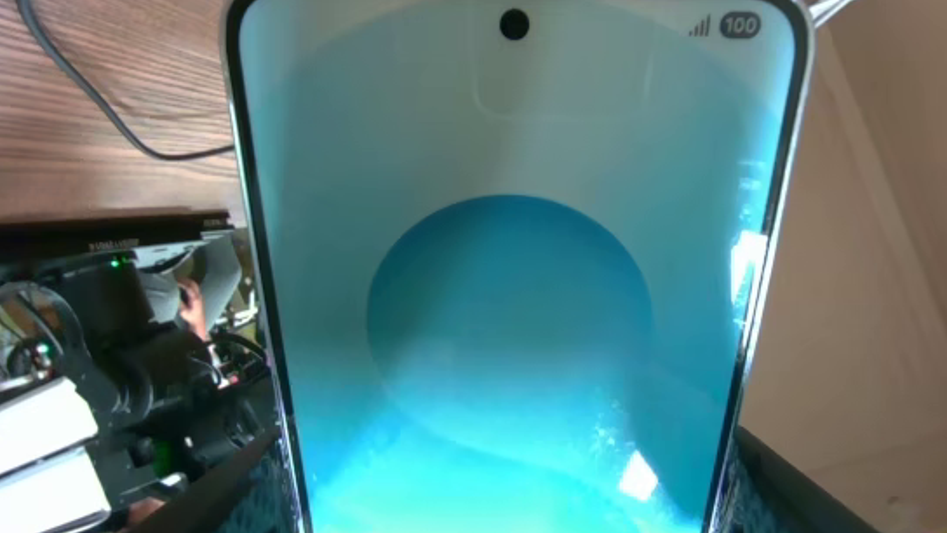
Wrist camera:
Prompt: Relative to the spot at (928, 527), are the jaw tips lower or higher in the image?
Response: higher

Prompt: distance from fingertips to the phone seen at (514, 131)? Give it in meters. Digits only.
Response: 0.055

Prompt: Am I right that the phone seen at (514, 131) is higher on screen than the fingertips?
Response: yes

